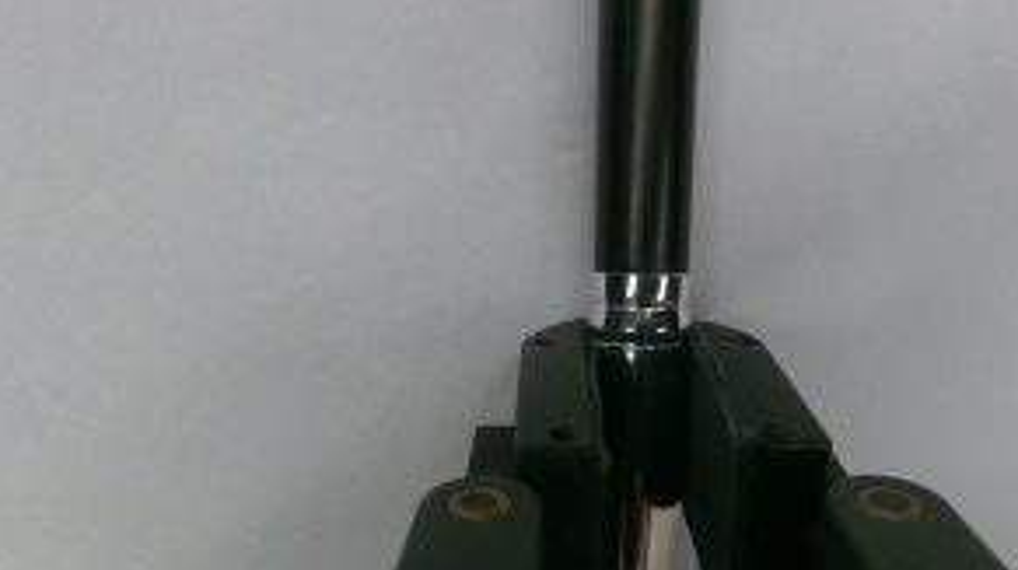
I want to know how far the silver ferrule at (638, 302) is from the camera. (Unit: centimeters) Roughly 8.6 cm.
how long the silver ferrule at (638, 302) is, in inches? Roughly 0.4 in.
